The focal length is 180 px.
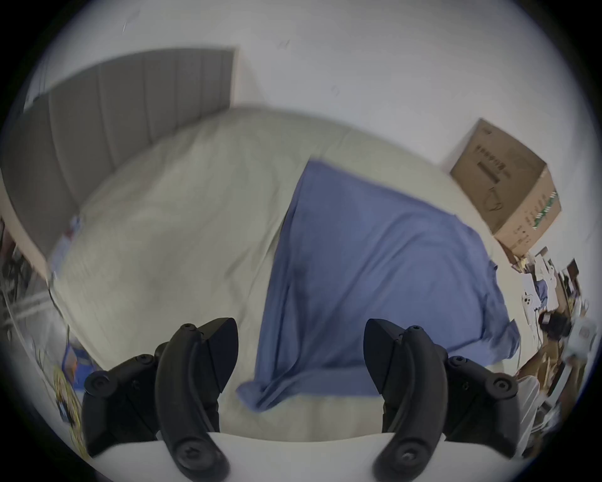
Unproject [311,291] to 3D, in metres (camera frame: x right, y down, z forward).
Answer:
(0.013, 0.060, 0.213)

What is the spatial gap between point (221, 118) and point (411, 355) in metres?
0.753

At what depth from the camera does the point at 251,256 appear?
0.226 m

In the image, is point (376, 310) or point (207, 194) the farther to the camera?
point (207, 194)

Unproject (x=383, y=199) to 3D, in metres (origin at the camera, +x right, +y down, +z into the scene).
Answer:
(0.188, -0.096, 0.373)

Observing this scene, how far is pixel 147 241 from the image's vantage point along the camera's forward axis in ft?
0.654

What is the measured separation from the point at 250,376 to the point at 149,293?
156mm

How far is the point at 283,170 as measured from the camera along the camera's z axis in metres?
0.351

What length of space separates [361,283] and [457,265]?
289 millimetres

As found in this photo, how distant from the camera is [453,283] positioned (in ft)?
0.898

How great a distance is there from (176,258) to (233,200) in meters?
0.131

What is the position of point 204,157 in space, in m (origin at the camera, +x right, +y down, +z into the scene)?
(-0.219, -0.190, 0.337)

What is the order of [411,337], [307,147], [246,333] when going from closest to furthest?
[411,337], [246,333], [307,147]

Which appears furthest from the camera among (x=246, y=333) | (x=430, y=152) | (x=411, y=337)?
(x=430, y=152)

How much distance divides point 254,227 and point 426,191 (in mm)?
563

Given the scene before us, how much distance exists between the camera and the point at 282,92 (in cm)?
78.1

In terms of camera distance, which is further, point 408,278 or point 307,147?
point 307,147

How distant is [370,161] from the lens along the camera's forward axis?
0.493 meters

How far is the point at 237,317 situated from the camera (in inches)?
6.99

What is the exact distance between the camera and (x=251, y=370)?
0.148m

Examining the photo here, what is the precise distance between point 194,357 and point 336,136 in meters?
0.683

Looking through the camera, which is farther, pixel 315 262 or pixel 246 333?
pixel 315 262

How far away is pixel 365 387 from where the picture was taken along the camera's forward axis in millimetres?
149
